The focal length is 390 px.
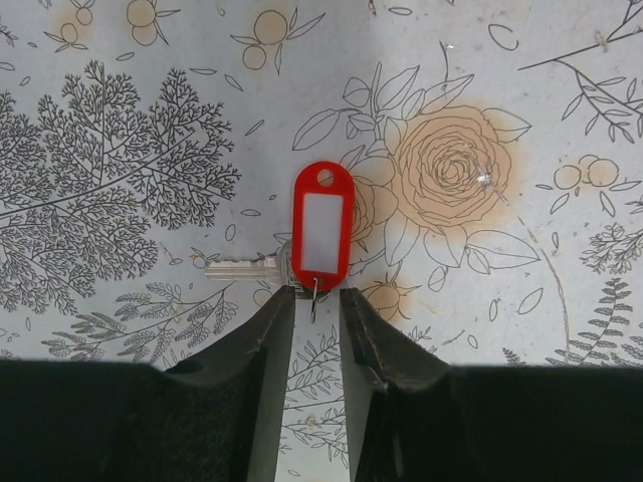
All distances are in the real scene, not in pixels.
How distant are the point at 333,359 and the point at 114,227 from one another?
0.11m

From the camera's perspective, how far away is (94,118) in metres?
0.15

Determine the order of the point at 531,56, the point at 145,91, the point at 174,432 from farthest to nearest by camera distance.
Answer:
1. the point at 145,91
2. the point at 531,56
3. the point at 174,432

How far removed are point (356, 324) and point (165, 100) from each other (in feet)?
0.36

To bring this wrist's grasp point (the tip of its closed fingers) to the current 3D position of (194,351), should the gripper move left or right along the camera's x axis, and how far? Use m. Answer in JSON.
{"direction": "left", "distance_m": 0.055}

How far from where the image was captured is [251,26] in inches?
5.16

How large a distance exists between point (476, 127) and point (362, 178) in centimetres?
4.1

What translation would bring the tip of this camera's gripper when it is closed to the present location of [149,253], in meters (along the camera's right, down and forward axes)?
(-0.070, -0.015, 0.016)

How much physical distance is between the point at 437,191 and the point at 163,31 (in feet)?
0.37

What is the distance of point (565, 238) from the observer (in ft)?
0.44

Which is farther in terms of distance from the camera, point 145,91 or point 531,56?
point 145,91

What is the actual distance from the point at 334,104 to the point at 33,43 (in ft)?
0.39

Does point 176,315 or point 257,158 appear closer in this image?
point 257,158

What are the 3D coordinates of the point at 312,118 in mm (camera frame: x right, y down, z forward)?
(-4, -45, 137)

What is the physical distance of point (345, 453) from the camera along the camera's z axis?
0.18m

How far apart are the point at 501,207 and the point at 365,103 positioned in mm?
59

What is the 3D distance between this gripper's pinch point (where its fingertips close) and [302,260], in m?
0.01

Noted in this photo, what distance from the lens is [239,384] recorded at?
0.197 feet

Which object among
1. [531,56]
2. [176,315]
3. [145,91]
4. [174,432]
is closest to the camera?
[174,432]

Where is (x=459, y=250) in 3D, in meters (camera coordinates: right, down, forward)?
(0.049, 0.002, 0.142)

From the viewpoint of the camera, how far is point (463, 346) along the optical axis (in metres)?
0.15

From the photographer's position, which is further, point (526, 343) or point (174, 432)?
point (526, 343)

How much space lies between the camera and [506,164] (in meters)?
0.13

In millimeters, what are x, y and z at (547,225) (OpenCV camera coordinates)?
(77, -7, 134)

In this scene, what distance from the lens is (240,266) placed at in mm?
159

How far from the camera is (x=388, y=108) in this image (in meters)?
0.13

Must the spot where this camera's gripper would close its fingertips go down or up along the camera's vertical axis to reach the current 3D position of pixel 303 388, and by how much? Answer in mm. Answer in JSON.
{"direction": "down", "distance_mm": 44}
